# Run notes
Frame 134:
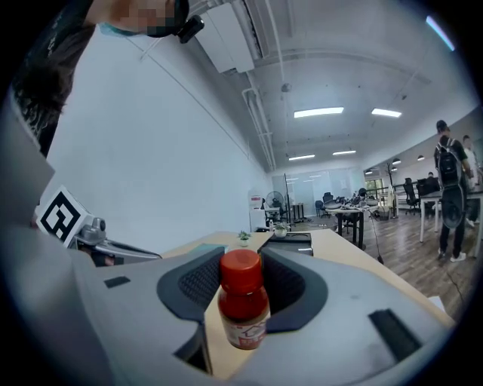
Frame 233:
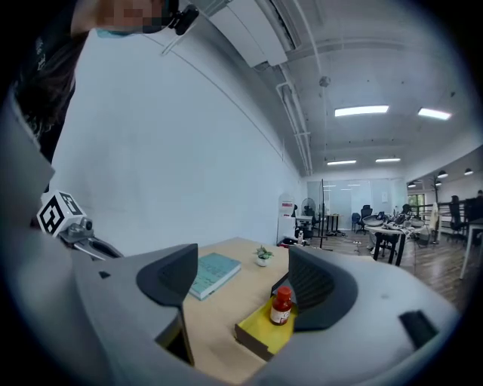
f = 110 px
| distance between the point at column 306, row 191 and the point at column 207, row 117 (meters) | 4.96 |
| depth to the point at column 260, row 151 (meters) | 1.62 |
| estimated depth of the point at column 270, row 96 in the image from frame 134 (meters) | 2.44 |
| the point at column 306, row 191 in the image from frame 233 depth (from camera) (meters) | 4.62 |
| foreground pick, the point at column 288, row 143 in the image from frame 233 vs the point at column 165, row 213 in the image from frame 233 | point at column 165, row 213 in the image from frame 233 |
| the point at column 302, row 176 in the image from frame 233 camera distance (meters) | 4.84 |
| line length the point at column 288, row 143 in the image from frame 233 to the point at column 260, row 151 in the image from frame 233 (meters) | 2.19 |
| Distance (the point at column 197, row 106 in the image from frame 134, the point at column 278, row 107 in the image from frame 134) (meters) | 2.74 |
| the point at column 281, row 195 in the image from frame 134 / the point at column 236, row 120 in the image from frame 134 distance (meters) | 3.65 |
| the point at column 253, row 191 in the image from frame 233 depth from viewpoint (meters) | 1.38 |
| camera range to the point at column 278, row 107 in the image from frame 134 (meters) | 2.79 |
